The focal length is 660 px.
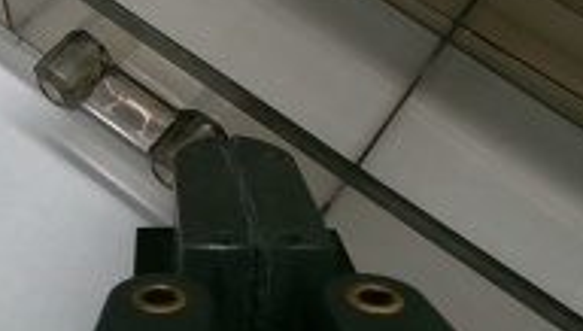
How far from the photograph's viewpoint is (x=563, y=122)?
5.97 inches

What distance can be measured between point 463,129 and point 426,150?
1.1cm

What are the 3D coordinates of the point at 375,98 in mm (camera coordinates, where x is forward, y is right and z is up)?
(142, 17, 14)

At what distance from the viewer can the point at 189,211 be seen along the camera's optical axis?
0.079 m

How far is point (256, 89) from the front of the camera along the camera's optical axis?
0.136 m

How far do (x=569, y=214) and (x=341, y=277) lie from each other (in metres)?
0.083

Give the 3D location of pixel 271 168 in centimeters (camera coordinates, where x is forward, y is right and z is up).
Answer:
(9.1, -0.3, 0.0)

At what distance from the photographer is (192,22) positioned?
0.140 m

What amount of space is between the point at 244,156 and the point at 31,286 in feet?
0.144

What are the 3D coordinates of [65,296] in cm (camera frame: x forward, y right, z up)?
(10.6, -3.8, -2.2)

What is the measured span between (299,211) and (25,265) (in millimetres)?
54

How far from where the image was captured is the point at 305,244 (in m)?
0.075

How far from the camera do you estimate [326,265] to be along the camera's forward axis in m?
0.075

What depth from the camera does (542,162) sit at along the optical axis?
0.145 metres

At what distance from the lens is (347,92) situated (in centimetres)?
14.1

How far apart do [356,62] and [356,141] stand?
20 millimetres

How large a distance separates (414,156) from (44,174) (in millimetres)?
72

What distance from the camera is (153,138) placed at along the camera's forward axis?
0.098 meters
